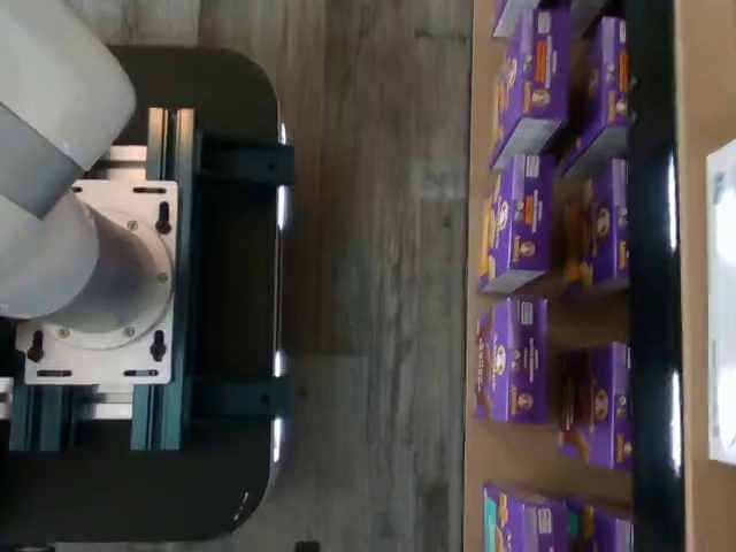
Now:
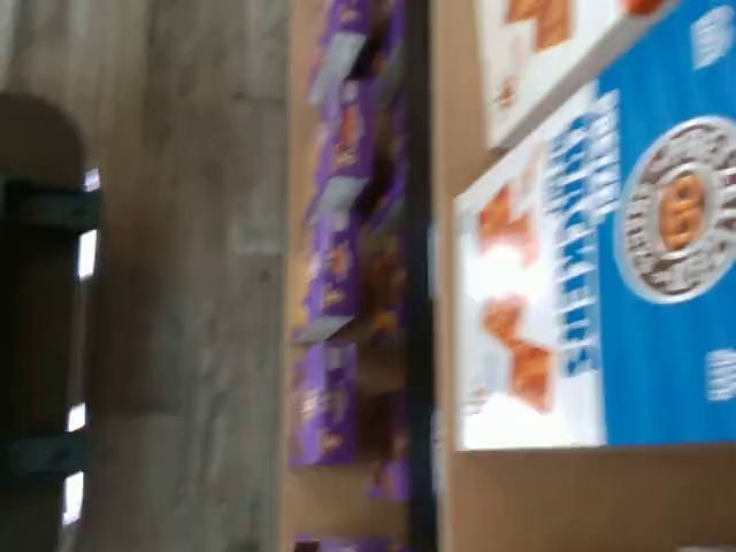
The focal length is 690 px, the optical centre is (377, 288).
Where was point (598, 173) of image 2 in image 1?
out of view
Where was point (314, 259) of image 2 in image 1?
[501, 208]
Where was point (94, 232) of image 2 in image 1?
[290, 185]
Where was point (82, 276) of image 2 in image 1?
[281, 228]
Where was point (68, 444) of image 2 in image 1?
[272, 388]
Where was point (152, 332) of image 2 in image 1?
[339, 279]
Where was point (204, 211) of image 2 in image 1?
[386, 155]
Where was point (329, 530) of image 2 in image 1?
[520, 484]
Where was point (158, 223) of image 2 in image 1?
[343, 170]
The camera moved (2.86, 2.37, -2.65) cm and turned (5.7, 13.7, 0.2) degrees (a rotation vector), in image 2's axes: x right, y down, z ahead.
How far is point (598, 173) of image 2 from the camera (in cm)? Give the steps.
In image 1: out of view, so can't triangulate
Depth ≈ 26.1 cm
